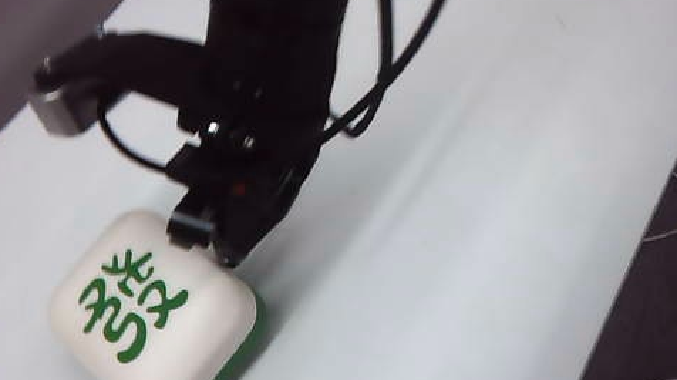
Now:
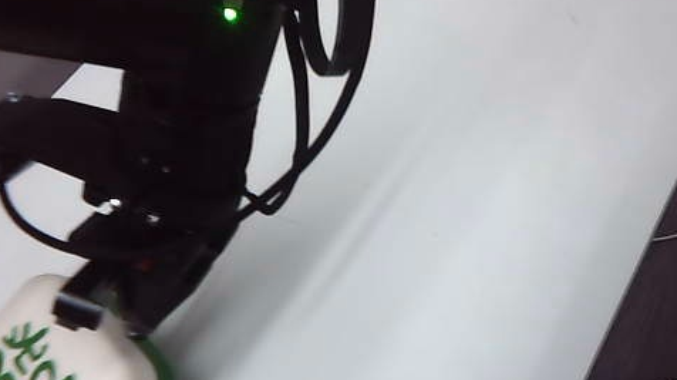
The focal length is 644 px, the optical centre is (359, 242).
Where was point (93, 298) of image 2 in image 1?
moved
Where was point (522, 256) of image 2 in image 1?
[512, 262]
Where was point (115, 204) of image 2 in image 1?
moved
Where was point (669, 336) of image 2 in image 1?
[654, 337]
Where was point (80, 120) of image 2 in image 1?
moved
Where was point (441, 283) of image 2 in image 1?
[430, 290]
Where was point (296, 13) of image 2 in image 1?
moved
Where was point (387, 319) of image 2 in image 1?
[376, 327]
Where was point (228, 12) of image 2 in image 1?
moved
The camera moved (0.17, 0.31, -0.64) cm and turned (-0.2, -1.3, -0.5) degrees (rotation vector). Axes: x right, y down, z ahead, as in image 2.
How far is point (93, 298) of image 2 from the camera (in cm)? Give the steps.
Same point in image 1: it moved, so can't triangulate
Depth ≈ 24.1 cm
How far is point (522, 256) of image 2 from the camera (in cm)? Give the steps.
Same point in image 1: (512, 262)
Lens distortion: small
Without the rotation = (512, 262) rotated by (0.2, 1.3, 0.5) degrees = (527, 261)
Parallax in x = 527 − 522 = 5 px, too small to triangulate
Depth ≈ 40.1 cm
